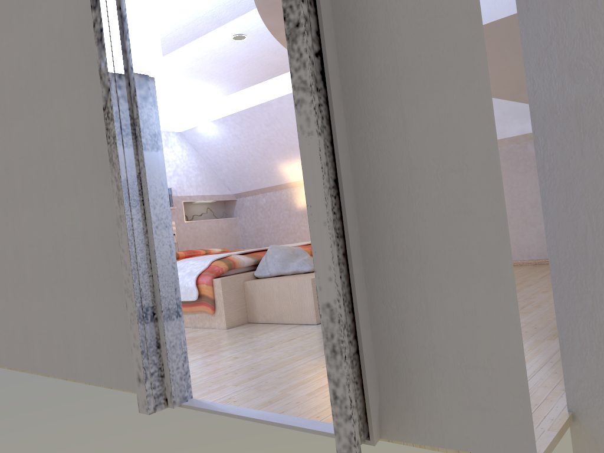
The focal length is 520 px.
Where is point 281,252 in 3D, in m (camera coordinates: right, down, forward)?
(-0.16, 0.20, 4.06)

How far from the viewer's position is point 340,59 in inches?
59.9

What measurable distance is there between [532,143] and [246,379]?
415 cm

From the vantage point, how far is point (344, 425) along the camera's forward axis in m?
1.39

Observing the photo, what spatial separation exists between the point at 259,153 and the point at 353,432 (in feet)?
19.3

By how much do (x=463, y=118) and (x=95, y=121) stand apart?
69.5 inches

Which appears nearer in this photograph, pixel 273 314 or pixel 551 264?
pixel 551 264

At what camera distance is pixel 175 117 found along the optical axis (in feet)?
23.3

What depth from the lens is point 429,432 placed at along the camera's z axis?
56.0 inches

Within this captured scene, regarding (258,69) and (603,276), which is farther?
(258,69)

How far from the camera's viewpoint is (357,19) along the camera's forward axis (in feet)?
4.84

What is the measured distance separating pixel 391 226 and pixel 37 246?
2235 mm

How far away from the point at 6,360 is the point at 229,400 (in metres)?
2.03

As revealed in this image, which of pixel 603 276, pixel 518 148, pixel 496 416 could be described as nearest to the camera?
pixel 496 416

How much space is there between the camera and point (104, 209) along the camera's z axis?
2.42 meters

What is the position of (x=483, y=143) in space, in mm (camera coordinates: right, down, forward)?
(443, -202, 1272)

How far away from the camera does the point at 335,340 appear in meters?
1.39

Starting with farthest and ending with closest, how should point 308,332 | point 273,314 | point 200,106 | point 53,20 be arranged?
point 200,106
point 273,314
point 308,332
point 53,20

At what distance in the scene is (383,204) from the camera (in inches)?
57.6

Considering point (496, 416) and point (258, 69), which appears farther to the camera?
point (258, 69)

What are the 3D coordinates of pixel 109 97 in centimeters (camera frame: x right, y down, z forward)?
(-74, -50, 200)

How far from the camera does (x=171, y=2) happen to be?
380cm

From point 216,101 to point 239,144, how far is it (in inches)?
27.2
